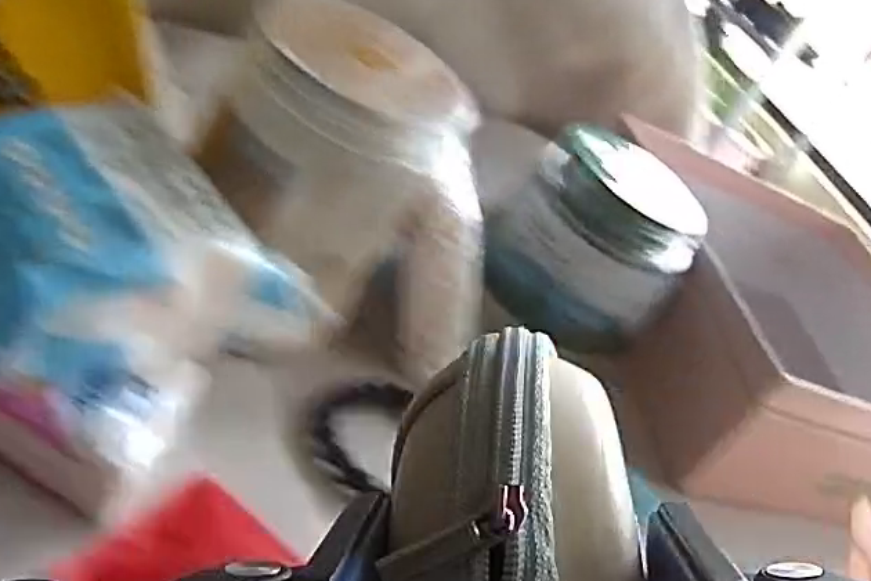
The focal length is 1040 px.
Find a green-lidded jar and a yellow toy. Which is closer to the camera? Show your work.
Green-lidded jar: pixel (593, 244), depth ≈ 40.2 cm
Yellow toy: pixel (64, 25), depth ≈ 31.3 cm
Compare the depths: 31.3 < 40.2
Closer to the camera: yellow toy
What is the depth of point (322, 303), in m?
0.30
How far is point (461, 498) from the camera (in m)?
0.13
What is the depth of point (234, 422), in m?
0.31
